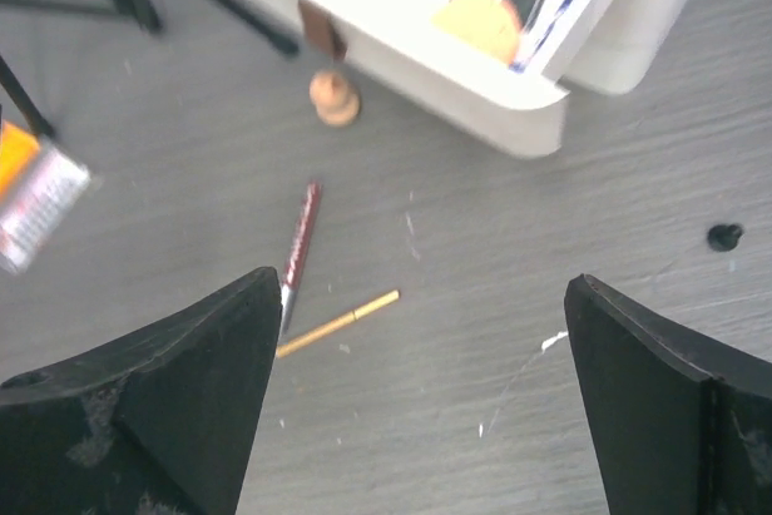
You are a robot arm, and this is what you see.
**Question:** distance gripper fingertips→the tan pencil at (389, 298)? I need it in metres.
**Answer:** 0.29 metres

